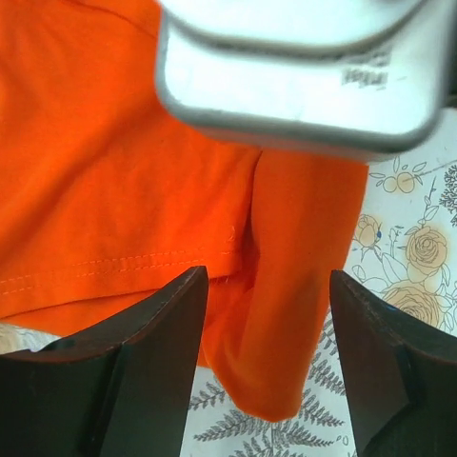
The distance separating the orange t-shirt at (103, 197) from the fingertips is 106 millimetres.
